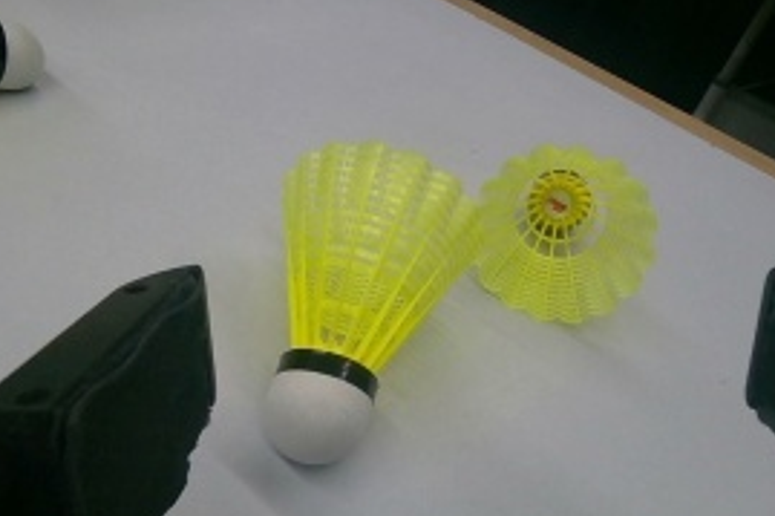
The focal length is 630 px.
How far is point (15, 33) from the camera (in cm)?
23.7
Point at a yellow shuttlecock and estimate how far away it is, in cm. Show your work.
Position in the image: (378, 211)
Opposite edges: (362, 432), (386, 148)
Apparent size = √((386 − 362)² + (432 − 148)²) = 285 px
Actual size ≈ 7.7 cm
Distance = focal length × actual size ÷ apparent size = 630 × 7.7 ÷ 285 = 17.0 cm
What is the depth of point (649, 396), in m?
0.217
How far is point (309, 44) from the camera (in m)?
0.363
